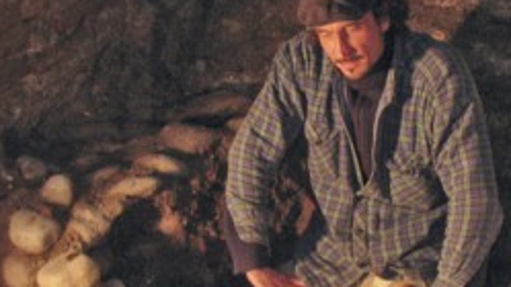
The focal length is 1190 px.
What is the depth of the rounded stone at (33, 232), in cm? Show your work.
Edge pixels: (6, 232), (60, 232)
True size ~ 21.0 cm
Apparent size = 60 - 6 = 54 px
Distance from the camera = focal length * true size / apparent size = 1190 * 21.0 / 54 = 462.8 cm
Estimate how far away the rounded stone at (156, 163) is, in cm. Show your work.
Edge pixels: (132, 161), (188, 170)
True size ~ 23.6 cm
Apparent size = sqrt((188 - 132)**2 + (170 - 161)**2) = 57 px
Distance from the camera = focal length * true size / apparent size = 1190 * 23.6 / 57 = 492.7 cm
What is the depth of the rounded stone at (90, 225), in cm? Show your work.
Edge pixels: (65, 225), (111, 225)
True size ~ 18.5 cm
Apparent size = 111 - 65 = 46 px
Distance from the camera = focal length * true size / apparent size = 1190 * 18.5 / 46 = 478.6 cm
